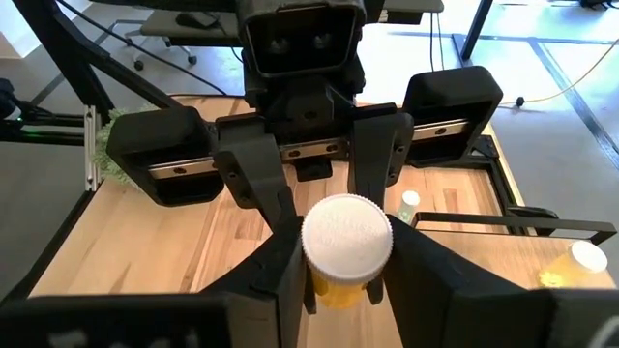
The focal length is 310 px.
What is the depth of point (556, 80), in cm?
225.9
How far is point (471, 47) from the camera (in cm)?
238.6
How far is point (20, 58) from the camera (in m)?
2.322
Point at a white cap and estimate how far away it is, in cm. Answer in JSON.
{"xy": [345, 237], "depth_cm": 8.7}
